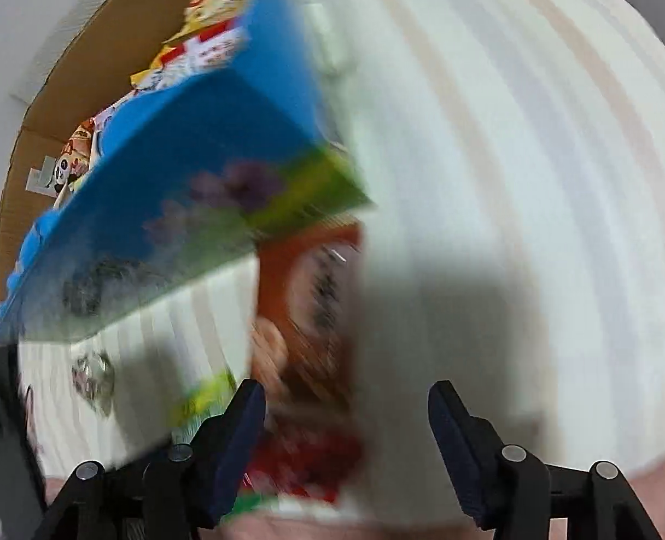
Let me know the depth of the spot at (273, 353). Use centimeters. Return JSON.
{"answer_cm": 19.7}
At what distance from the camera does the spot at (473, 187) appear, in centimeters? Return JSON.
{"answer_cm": 16.0}
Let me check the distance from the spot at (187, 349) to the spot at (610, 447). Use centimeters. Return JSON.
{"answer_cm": 28.5}
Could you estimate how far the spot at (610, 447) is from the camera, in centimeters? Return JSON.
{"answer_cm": 11.0}
